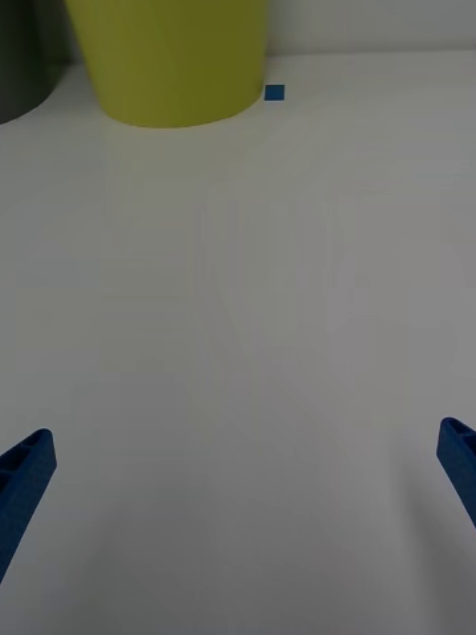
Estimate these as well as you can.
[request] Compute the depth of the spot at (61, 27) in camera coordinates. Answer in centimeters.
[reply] 54.2cm or so.
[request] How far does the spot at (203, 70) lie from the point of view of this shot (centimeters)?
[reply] Roughly 40.6cm.
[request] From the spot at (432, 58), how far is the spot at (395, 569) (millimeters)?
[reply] 523mm
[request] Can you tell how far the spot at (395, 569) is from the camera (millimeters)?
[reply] Depth: 183mm.
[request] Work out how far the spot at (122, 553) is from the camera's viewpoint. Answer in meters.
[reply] Roughly 0.192m.
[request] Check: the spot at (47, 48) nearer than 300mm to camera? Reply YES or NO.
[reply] NO
